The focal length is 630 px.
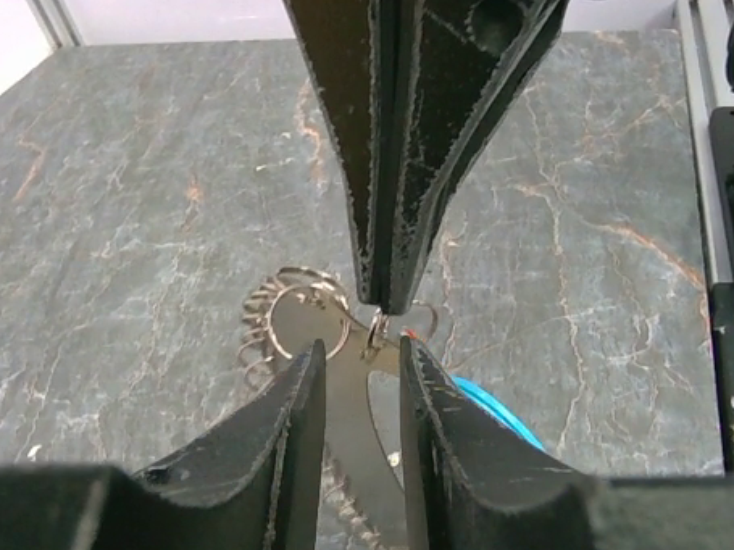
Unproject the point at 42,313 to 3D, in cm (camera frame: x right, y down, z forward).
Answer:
(-22.1, 2.6, 43.0)

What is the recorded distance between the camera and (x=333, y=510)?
299 millimetres

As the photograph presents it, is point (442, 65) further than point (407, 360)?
No

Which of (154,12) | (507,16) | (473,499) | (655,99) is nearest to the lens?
(473,499)

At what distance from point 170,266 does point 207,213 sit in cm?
5.8

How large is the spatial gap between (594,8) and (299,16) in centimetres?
62.1

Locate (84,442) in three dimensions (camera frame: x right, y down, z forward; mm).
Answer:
(-156, 93, 349)

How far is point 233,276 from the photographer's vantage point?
1.400 ft

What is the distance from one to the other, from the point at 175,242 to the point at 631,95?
376 mm

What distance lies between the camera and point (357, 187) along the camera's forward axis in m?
0.122

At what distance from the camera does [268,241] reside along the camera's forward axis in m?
0.448

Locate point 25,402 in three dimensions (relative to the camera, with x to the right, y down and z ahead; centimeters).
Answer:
(-20.5, 7.6, 37.7)

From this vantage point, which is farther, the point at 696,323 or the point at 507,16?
the point at 696,323

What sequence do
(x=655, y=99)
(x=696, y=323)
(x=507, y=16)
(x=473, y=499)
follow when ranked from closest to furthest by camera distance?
(x=473, y=499) < (x=507, y=16) < (x=696, y=323) < (x=655, y=99)

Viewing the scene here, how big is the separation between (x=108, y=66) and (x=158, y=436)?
0.516 meters

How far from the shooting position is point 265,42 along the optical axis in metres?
0.689

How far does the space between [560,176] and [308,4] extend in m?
0.383

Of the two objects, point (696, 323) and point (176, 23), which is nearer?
point (696, 323)

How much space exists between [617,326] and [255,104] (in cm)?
39.2

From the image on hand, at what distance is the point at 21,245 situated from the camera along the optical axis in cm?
49.1

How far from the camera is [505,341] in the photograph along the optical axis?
353mm

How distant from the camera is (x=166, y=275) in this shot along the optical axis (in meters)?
0.439

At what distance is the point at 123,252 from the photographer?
465mm
